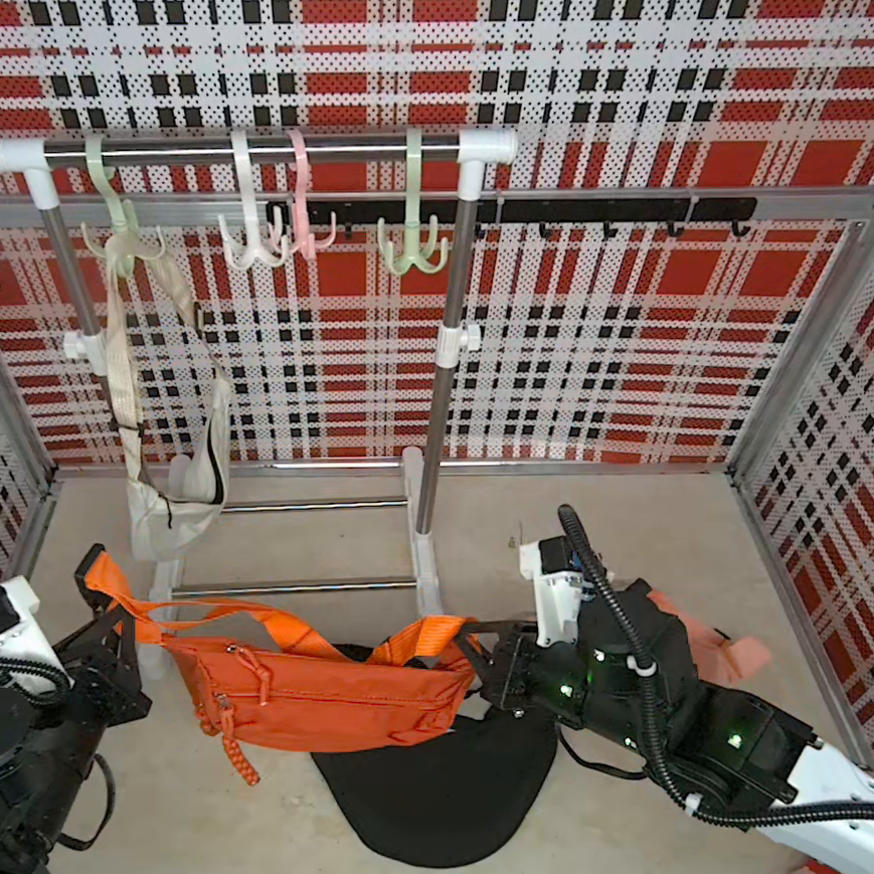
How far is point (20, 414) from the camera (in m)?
1.16
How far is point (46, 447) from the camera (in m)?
1.24
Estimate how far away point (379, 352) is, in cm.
112.3
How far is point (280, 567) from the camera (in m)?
1.10
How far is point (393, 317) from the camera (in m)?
1.07
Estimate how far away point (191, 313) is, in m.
0.86
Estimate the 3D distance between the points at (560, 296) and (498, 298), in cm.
8.8
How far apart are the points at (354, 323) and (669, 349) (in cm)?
47.7
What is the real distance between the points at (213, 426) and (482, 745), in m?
0.54
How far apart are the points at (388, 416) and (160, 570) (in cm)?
45.0
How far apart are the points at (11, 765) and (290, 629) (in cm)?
32.0
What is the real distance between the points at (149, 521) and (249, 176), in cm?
41.6
